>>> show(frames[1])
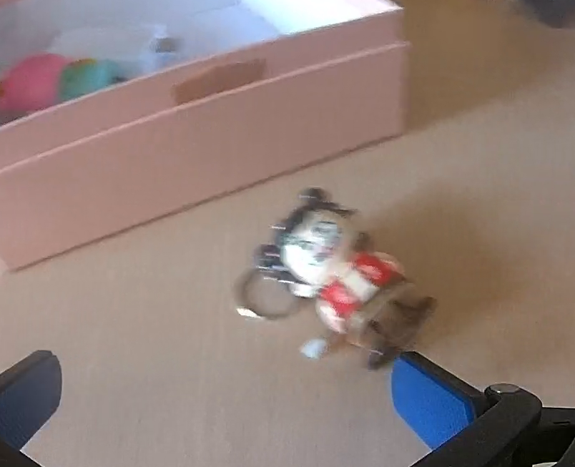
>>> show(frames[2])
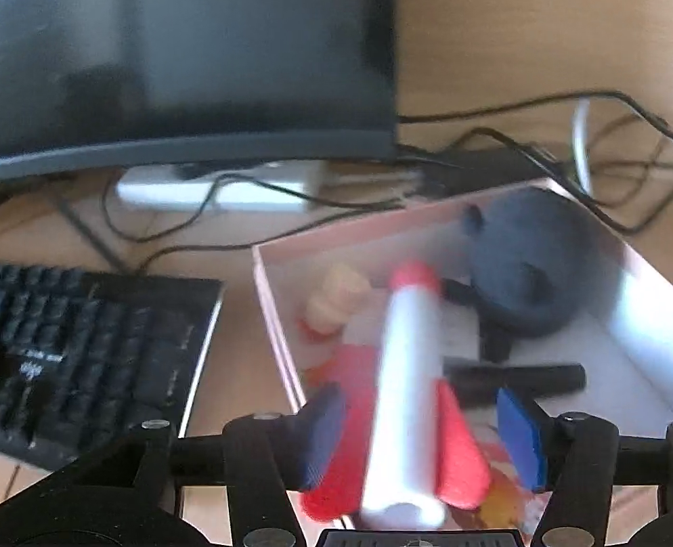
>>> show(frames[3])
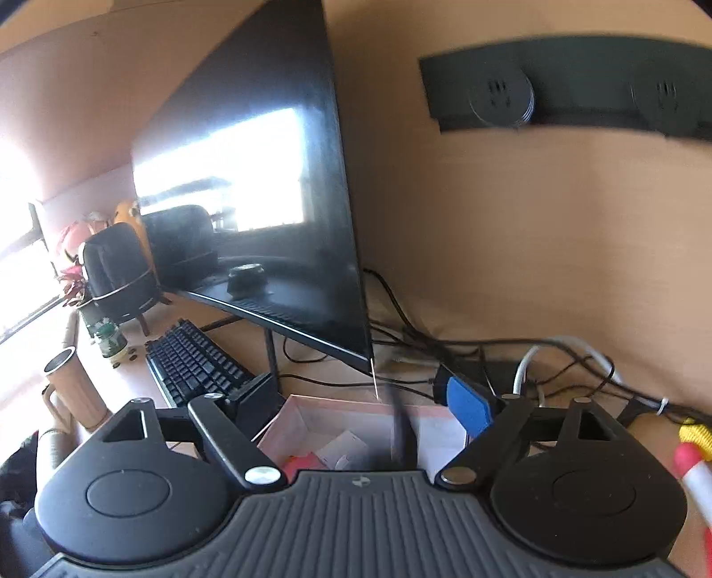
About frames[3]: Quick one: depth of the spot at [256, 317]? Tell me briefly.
Its depth is about 18.6 inches.
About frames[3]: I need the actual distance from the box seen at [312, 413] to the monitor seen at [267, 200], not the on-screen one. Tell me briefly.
Around 9.6 inches.
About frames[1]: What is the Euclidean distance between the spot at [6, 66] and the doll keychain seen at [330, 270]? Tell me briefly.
I'd say 10.9 inches.
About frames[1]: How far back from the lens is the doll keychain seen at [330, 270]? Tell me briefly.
6.8 inches.
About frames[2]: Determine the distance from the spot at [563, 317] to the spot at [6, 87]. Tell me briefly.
approx 15.7 inches
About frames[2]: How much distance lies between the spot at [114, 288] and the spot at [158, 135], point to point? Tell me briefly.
Close to 4.0 inches.
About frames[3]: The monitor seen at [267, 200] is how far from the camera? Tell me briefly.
It's roughly 13.9 inches from the lens.
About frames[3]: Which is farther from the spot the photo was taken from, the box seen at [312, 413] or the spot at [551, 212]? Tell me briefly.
My answer is the box seen at [312, 413].
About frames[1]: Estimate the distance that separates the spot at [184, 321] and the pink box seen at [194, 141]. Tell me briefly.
That's roughly 2.8 inches.
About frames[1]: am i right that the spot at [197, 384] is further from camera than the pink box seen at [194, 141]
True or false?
false
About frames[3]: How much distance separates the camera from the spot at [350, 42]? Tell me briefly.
Looks like 12.1 inches.
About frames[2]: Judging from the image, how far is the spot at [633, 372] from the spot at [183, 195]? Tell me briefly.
Around 14.2 inches.
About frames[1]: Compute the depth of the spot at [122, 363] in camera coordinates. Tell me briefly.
Roughly 7.2 inches.
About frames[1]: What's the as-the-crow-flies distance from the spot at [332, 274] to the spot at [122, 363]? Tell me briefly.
Straight line: 3.2 inches.
